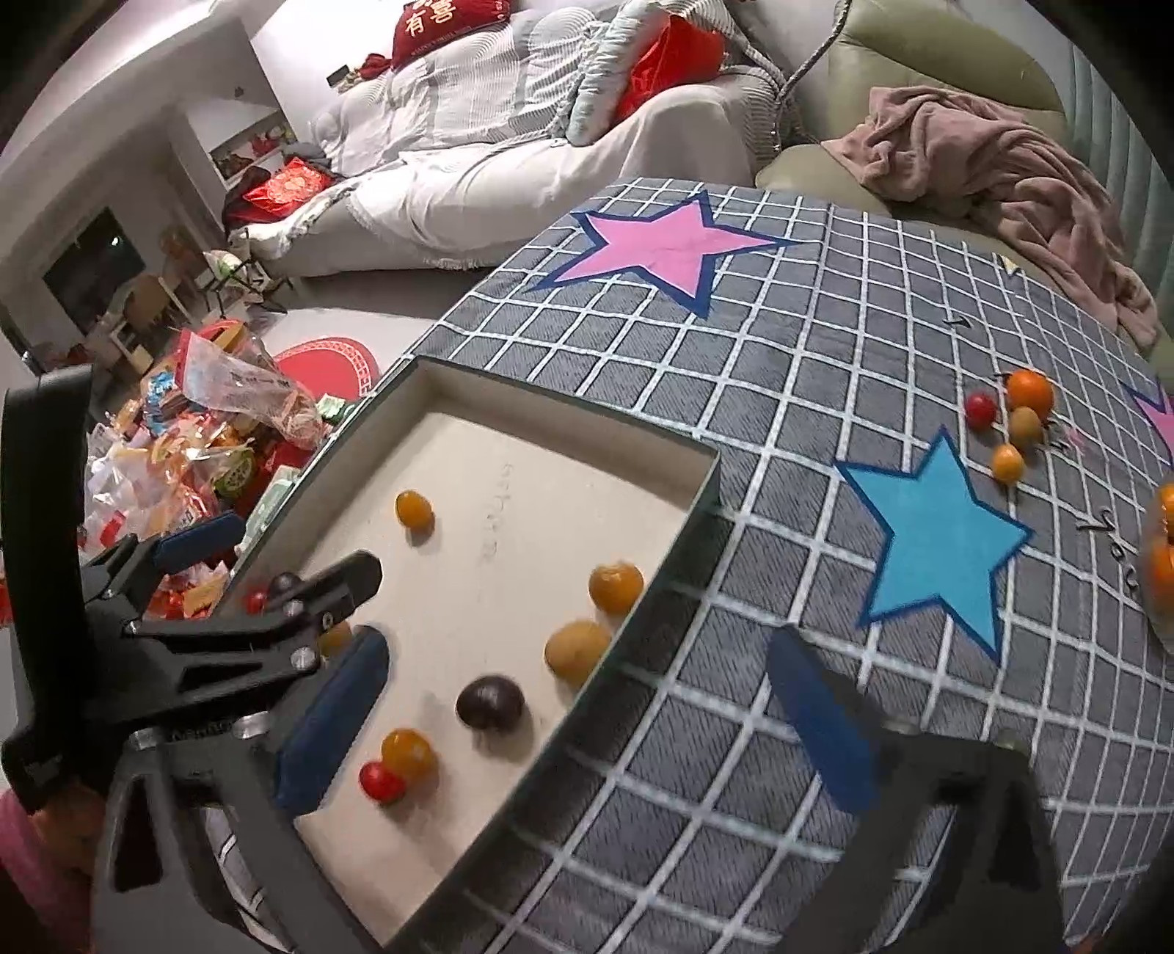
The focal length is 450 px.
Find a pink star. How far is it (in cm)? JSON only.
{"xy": [674, 246], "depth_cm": 34.9}
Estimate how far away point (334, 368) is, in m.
0.736
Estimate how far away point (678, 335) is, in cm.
28.1
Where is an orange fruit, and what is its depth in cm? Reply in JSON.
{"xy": [617, 584], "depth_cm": 17.8}
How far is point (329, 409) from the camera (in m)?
0.646
